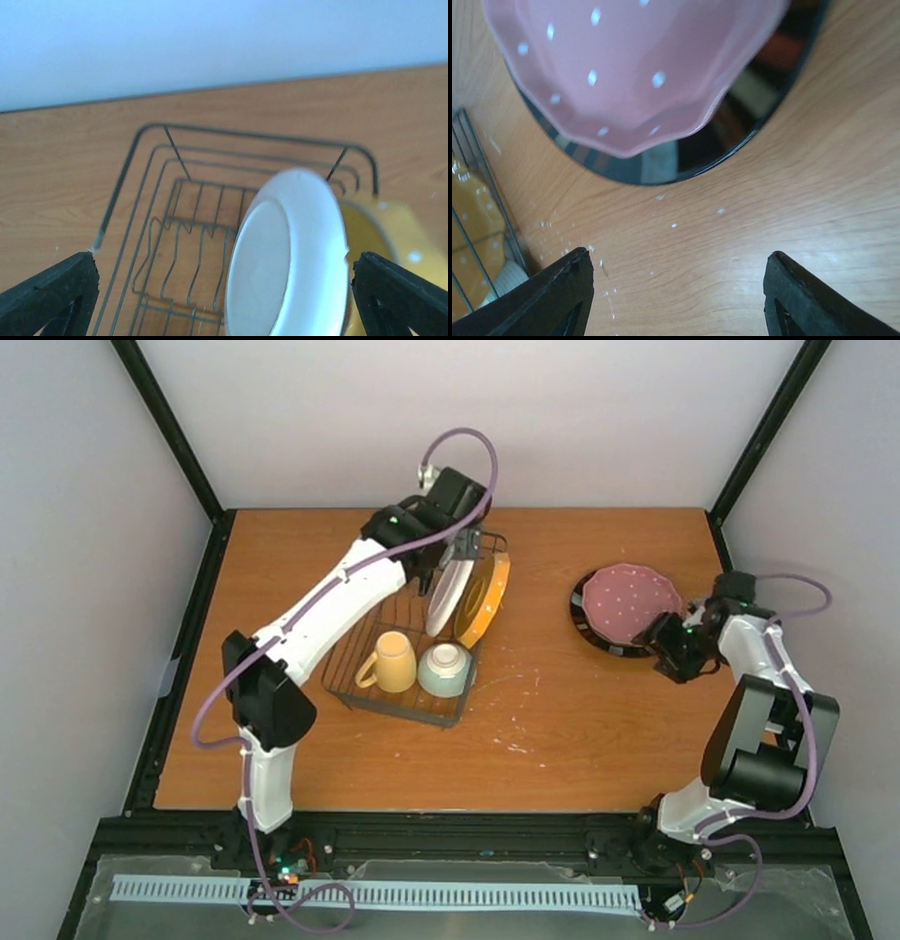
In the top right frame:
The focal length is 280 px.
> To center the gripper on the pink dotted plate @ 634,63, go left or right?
Left
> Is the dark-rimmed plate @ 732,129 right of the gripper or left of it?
Right
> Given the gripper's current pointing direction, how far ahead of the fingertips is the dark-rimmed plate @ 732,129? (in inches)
2.1 in
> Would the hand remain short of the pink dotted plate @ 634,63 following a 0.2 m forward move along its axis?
No
